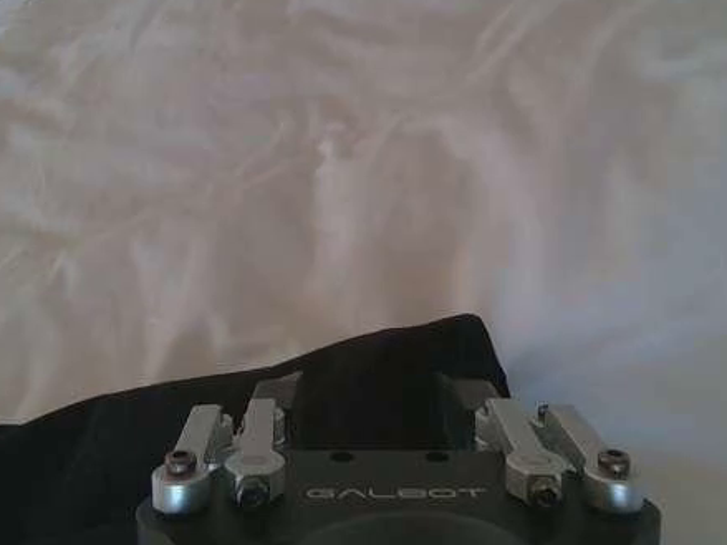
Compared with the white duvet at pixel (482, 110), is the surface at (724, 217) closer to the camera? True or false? True
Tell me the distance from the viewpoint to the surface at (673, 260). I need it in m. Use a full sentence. Along the camera's viewing axis, the surface at (673, 260) is 0.25 m out.
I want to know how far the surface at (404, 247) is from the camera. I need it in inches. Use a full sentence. Measured from the camera, the surface at (404, 247) is 12 in away.
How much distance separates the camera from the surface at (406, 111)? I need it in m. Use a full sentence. The surface at (406, 111) has a depth from the camera of 0.40 m.
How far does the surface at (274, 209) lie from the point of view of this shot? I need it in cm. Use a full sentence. The depth of the surface at (274, 209) is 38 cm.
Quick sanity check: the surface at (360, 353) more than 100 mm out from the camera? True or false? True
